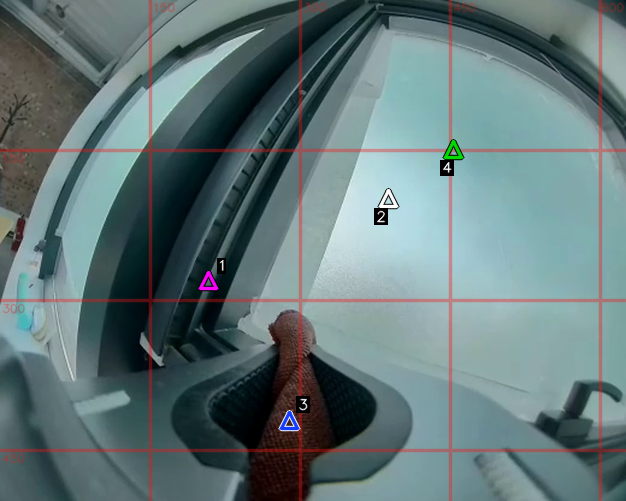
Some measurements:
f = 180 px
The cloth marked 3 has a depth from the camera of 6.3 cm.
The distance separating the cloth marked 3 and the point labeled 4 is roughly 29.4 cm.
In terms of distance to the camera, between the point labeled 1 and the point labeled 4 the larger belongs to the point labeled 4.
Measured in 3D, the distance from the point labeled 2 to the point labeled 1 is 18.2 cm.
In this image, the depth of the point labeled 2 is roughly 18.0 cm.
